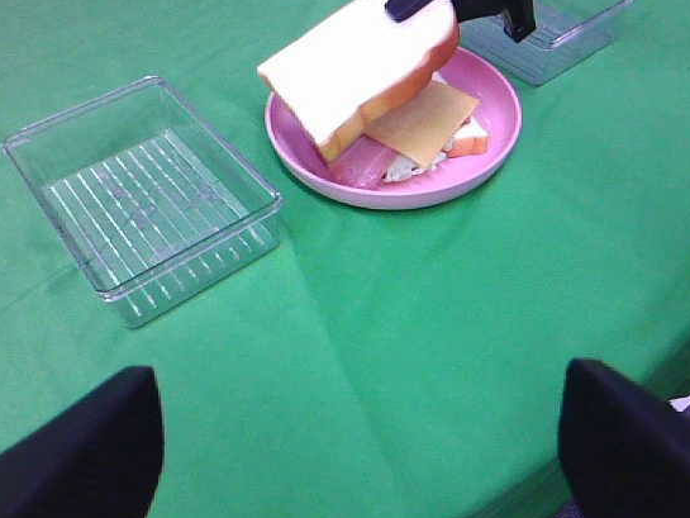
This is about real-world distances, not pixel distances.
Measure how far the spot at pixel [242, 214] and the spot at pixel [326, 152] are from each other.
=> 10 cm
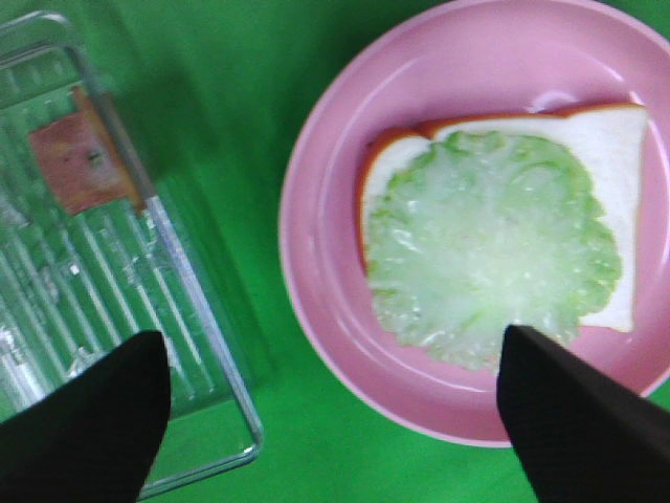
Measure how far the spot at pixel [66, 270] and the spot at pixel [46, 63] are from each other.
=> 10 cm
